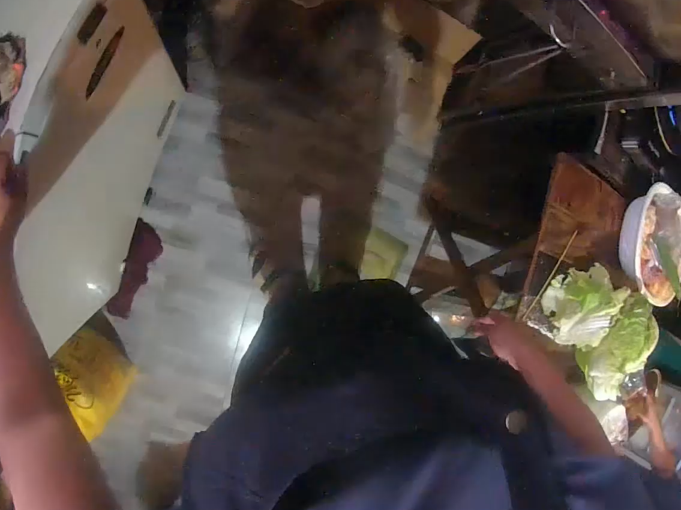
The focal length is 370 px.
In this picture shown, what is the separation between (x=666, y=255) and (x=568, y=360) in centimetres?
37.5

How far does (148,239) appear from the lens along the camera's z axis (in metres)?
1.090

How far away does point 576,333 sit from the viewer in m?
0.656

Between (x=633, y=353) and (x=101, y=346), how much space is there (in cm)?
138.4

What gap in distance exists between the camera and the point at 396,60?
1.226 meters

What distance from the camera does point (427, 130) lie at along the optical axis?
1.279m

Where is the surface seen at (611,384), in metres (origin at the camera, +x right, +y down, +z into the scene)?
(0.579, 0.279, 0.603)

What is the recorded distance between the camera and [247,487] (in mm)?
164

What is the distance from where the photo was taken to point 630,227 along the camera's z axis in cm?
70.2

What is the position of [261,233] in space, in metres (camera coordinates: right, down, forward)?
(-0.264, -0.072, 1.221)

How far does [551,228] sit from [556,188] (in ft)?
0.286

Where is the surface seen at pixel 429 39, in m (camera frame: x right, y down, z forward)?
(0.321, -0.842, 1.229)

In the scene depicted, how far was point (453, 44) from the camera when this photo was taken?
4.037 feet

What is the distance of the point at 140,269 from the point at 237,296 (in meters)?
0.349

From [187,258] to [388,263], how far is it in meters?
0.699

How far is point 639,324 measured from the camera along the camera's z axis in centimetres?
57.8

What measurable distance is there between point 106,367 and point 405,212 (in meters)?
1.128

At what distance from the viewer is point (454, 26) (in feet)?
3.950

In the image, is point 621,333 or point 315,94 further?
point 315,94
